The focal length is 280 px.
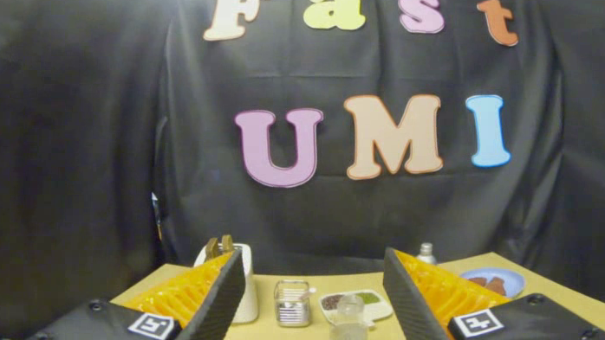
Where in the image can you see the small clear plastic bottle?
(348,333)

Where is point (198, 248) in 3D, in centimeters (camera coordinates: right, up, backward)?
(-38.5, -33.9, -96.7)

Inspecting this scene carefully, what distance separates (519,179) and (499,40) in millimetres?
716

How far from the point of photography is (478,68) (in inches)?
36.30

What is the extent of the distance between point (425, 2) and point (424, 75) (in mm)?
451

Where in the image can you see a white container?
(245,284)

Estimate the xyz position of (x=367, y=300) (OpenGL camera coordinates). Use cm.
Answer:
(15.7, -39.0, -64.7)

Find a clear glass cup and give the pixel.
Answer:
(292, 302)

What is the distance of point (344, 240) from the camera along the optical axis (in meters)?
0.95

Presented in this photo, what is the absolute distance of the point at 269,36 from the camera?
0.97 m

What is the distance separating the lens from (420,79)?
3.073 ft

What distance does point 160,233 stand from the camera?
96.6 cm

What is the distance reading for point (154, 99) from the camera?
91.4 cm

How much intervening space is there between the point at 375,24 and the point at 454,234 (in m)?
0.98

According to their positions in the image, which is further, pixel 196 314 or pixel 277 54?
pixel 277 54

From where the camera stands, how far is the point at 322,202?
37.41 inches

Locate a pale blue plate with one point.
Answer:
(515, 284)

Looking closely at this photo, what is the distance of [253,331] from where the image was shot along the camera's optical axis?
53.0 cm

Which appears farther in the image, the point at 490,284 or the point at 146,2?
the point at 146,2

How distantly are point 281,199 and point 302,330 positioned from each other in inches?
20.52

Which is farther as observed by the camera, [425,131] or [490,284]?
[425,131]
